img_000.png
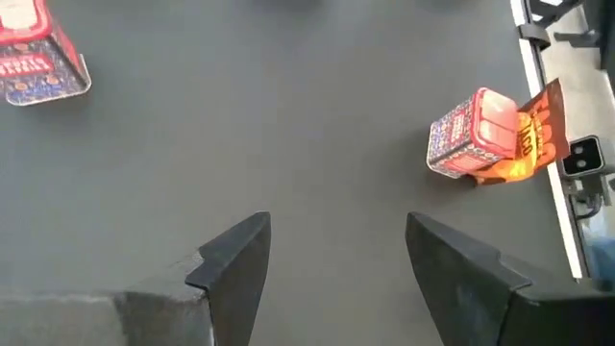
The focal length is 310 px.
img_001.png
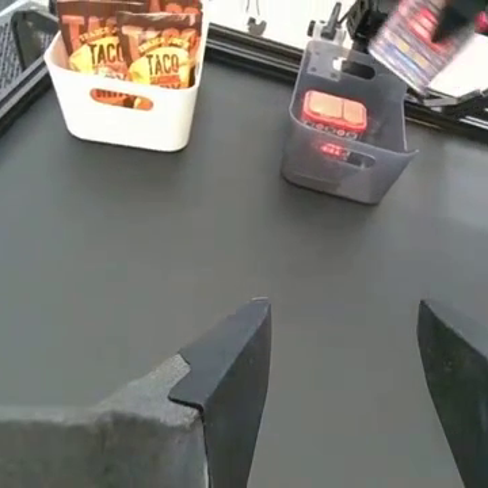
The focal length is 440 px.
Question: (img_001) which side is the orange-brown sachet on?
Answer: Left

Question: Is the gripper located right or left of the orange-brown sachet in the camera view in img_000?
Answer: Left

